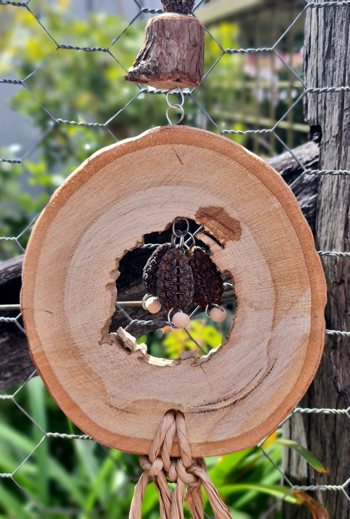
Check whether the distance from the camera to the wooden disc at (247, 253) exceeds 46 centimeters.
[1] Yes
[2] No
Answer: 2
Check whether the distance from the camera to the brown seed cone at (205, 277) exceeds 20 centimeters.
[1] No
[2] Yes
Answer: 2
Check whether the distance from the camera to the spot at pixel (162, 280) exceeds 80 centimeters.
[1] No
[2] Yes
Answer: 1
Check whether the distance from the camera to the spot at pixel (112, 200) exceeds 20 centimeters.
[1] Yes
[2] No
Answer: 1
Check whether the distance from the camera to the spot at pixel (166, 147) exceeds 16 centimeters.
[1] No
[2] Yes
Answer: 2
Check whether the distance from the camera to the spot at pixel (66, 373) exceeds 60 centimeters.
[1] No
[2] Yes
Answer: 1
